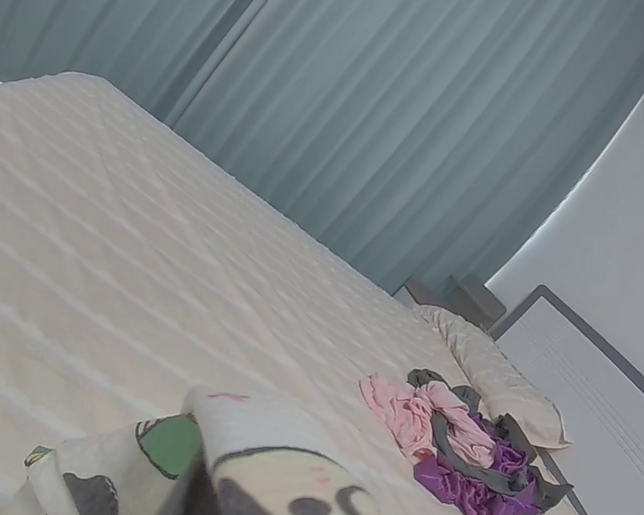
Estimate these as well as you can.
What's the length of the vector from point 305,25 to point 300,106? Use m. They're about 0.33 m apart.
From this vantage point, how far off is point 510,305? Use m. 1.91 m from the camera.
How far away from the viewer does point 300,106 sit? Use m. I'd say 1.56 m.
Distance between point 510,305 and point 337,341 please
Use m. 1.34 m or so.
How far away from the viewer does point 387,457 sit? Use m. Maybe 0.67 m.
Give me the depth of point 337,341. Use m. Maybe 0.91 m.
